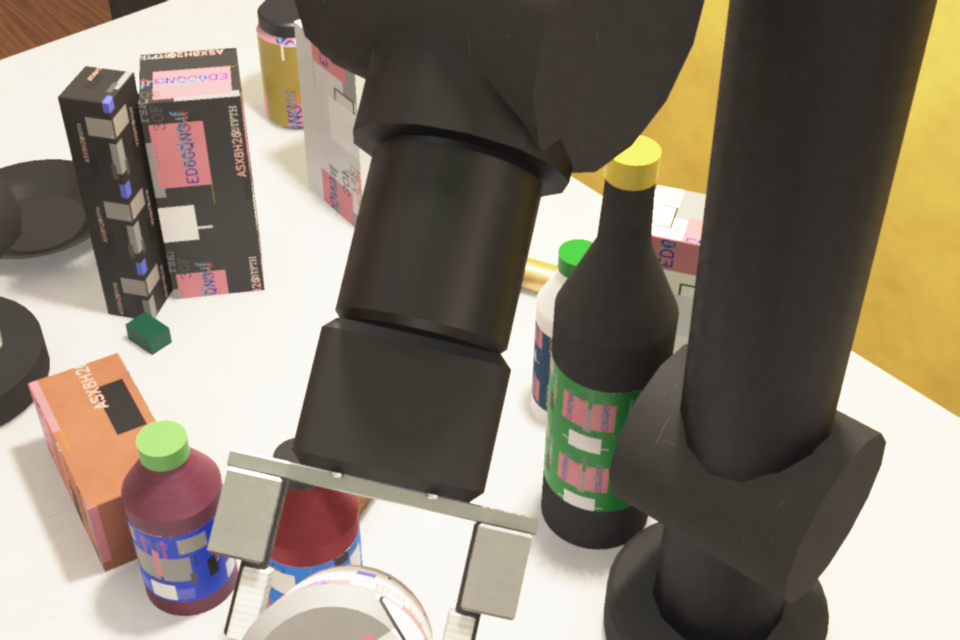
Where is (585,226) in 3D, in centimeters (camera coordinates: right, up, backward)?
(9.5, 8.4, -115.6)

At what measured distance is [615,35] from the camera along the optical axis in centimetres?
44.8

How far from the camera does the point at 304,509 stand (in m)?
0.741

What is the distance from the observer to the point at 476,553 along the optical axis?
1.448 ft

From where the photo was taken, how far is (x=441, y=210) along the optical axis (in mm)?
437

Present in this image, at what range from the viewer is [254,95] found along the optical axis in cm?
131.5

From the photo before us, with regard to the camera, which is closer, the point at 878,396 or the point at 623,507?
the point at 623,507

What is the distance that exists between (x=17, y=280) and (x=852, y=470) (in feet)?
2.376

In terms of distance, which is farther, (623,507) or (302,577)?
(623,507)

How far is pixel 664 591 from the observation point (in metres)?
0.784

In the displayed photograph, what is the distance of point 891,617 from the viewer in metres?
0.843

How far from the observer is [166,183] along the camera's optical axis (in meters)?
0.997

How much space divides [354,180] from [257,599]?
2.318 feet

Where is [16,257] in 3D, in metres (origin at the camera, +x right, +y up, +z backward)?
(-0.388, 0.052, -1.079)

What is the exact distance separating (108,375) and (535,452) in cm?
31.1

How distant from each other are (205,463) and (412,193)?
1.327 feet

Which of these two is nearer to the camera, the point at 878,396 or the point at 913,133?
the point at 878,396
